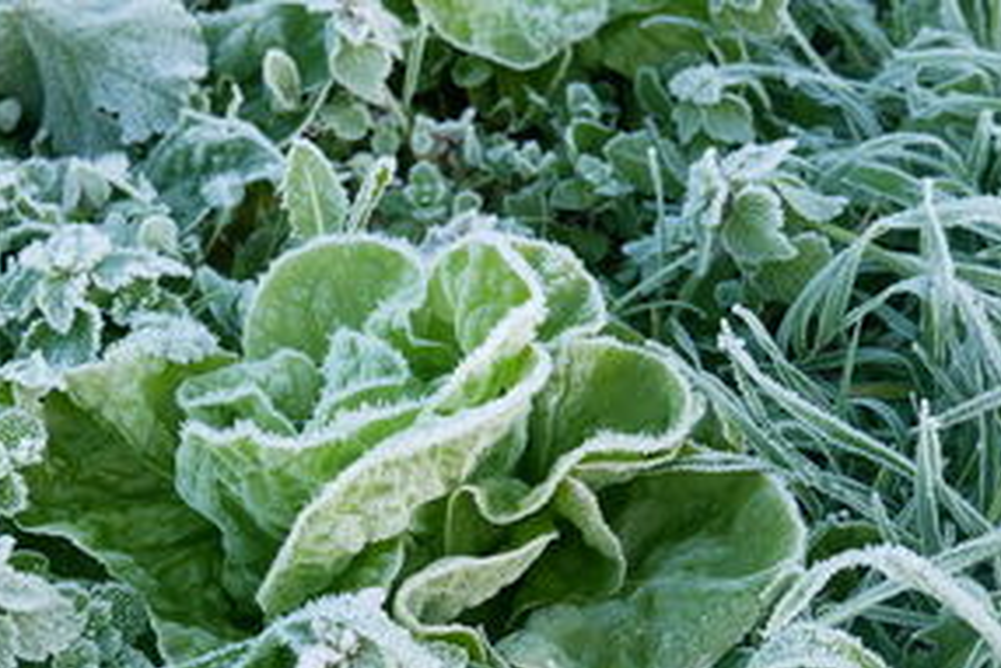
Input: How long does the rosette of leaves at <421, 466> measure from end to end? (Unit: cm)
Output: Approximately 23.2 cm
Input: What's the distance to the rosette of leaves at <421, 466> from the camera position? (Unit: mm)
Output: Approximately 780 mm
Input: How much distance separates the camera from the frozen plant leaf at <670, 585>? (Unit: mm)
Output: Approximately 831 mm
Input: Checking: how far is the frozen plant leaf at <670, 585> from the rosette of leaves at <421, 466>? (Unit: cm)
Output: Approximately 9.7 cm
